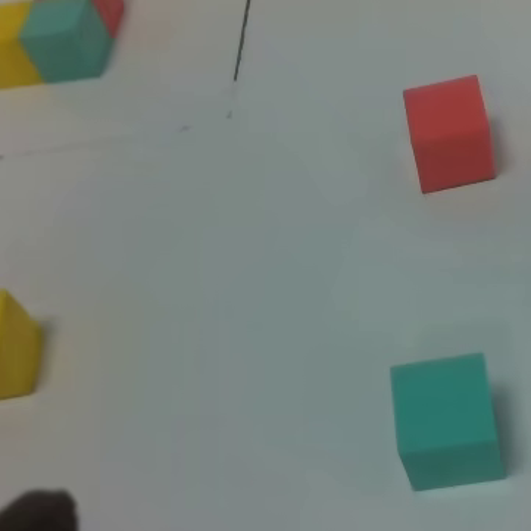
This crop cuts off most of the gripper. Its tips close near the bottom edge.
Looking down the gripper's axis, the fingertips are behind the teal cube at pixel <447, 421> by 206 mm.
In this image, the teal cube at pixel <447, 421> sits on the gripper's right.
